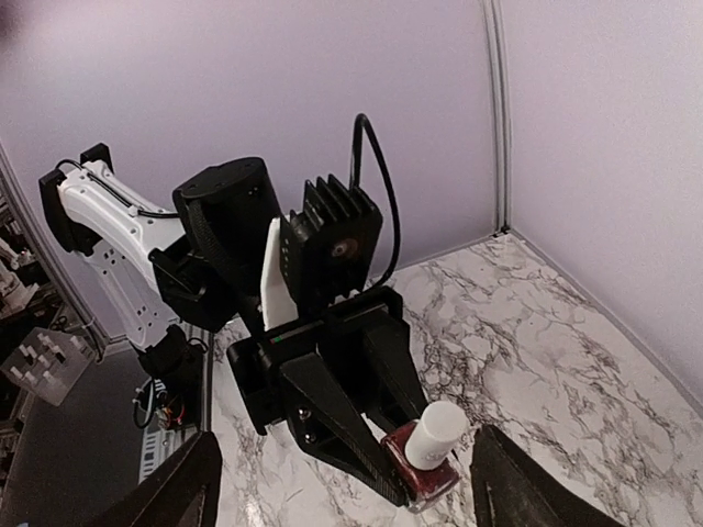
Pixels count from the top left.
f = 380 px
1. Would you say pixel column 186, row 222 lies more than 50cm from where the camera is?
no
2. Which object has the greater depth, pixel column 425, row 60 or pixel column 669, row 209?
Pixel column 425, row 60 is further away.
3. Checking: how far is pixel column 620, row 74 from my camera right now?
40.8cm.
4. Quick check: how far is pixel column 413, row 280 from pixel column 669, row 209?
Around 50.3cm, point to point.
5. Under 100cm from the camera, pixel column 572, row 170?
yes
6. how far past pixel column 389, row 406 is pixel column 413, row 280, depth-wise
My estimate is 58.3cm.
